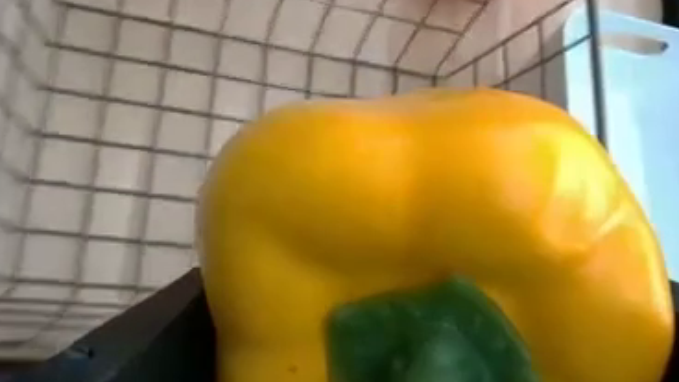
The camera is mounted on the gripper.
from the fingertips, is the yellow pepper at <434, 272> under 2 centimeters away nope
